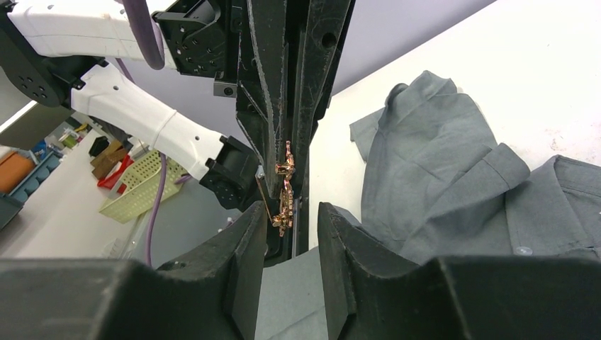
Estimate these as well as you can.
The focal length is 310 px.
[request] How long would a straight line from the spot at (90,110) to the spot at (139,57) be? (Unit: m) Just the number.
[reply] 0.143
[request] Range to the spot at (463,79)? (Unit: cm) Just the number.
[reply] 47.4
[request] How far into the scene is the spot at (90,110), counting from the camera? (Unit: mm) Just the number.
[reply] 402
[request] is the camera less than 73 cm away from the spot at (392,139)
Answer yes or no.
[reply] yes
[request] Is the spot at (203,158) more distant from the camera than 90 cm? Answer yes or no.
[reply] no
